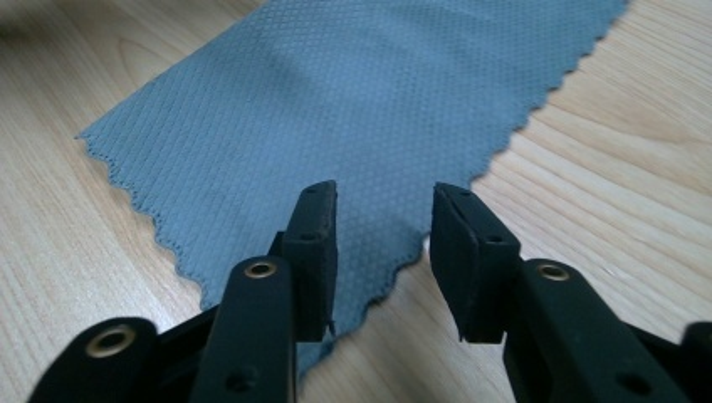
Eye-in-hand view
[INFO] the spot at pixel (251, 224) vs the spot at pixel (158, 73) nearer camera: spot at pixel (251, 224)
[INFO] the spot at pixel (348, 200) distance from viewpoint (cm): 12.5
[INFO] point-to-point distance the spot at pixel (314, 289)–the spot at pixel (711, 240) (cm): 12.9
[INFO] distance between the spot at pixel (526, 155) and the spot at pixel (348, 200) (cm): 6.7
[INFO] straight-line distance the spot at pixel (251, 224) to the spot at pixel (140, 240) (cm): 3.7
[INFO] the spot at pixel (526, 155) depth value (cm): 13.2
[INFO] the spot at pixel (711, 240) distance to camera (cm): 11.6
